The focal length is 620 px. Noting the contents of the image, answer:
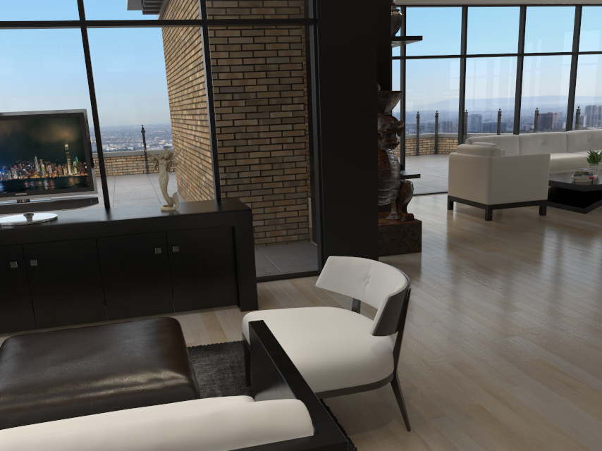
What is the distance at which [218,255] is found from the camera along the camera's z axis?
4430 mm

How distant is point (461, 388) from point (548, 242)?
3.62 m

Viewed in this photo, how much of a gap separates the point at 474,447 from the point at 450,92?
7.99 m

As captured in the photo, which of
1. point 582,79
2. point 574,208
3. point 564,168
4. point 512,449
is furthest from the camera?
point 582,79

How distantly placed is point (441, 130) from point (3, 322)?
24.3ft

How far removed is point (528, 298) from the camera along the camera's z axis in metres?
4.49

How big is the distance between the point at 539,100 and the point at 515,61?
76 cm

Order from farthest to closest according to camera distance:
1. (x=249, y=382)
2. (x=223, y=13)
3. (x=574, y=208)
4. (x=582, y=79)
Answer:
(x=582, y=79)
(x=574, y=208)
(x=223, y=13)
(x=249, y=382)

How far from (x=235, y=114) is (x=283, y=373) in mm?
3692

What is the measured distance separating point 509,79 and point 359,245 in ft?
19.4

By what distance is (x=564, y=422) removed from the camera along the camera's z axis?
8.85ft

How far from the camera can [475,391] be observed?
3.04 m

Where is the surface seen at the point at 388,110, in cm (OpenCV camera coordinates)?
(82, -107, 600)

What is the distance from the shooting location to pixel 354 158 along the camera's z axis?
5.22m

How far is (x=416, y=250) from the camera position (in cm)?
604

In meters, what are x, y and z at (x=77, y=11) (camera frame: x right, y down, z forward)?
(-1.58, -1.50, 4.60)

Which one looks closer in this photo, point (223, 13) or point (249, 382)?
point (249, 382)

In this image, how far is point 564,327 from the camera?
388 centimetres

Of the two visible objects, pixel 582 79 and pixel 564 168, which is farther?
pixel 582 79

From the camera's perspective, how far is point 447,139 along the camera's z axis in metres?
9.91

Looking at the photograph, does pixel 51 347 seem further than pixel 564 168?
No

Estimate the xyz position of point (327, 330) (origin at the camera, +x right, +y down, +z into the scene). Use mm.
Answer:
(117, 460, 2707)

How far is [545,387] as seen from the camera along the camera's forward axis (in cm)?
306
